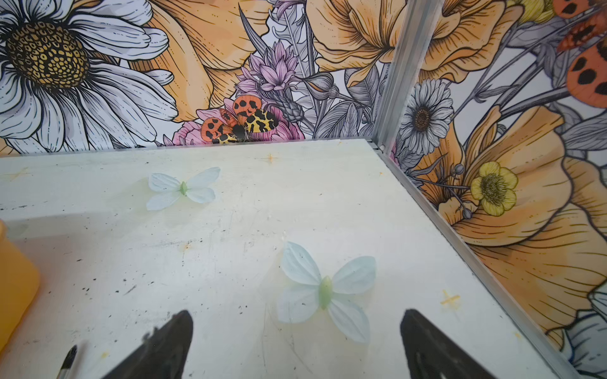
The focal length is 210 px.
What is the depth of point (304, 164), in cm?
36.4
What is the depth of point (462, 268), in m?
0.241
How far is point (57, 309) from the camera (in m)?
0.189
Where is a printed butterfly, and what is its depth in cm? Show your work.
Pixel: (254, 120)
Edges: (201, 135), (263, 110)
Span in the image = sqrt((263 - 201)**2 + (135 - 110)**2) = 67 px
True span ~ 13.5 cm
Distance from the camera = focal length * true span / span in the image = 210 * 13.5 / 67 = 42.3 cm
